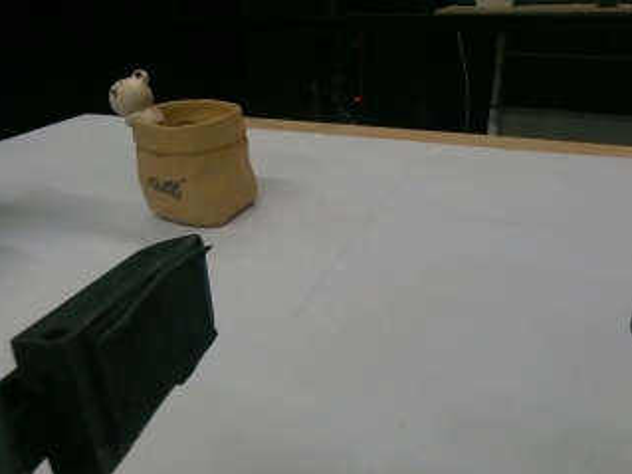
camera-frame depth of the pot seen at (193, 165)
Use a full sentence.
Measured from the camera, the pot seen at (193, 165) is 289 millimeters away.
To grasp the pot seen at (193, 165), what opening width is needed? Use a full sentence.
The pot seen at (193, 165) has a width of 78 millimeters.
